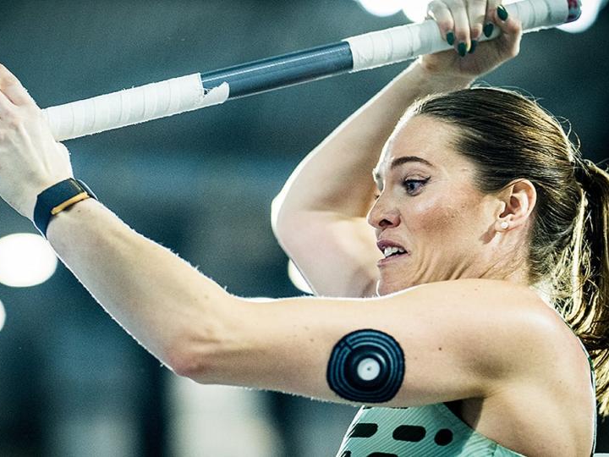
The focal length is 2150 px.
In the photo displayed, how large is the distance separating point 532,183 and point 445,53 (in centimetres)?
75

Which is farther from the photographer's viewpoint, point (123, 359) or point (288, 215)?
point (123, 359)

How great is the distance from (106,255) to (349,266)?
165 centimetres

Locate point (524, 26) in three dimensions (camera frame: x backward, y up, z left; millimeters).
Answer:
(-4747, 444, -485)

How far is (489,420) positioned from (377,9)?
19.3ft

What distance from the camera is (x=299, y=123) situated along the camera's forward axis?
32.3 ft

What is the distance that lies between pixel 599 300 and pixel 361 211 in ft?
2.55

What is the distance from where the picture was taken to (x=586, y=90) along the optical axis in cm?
1000

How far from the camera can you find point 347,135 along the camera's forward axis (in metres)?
5.13

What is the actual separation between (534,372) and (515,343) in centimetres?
8

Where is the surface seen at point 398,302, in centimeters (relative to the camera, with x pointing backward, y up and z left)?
(-348, -12, -15)

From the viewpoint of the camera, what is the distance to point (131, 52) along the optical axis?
8.99m

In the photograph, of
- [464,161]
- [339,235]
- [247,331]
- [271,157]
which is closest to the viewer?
[247,331]

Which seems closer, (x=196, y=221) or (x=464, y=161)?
(x=464, y=161)

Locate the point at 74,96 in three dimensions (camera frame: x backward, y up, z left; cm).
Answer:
(-904, 55, 96)

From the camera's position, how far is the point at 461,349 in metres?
3.46

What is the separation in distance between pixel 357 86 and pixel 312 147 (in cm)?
39

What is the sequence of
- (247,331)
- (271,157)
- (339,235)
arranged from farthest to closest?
(271,157)
(339,235)
(247,331)

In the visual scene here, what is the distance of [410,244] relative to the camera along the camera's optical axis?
409 centimetres

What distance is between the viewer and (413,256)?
13.4 feet

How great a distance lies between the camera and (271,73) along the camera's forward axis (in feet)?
14.4

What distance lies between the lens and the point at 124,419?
10.1 m

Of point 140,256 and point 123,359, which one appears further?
point 123,359
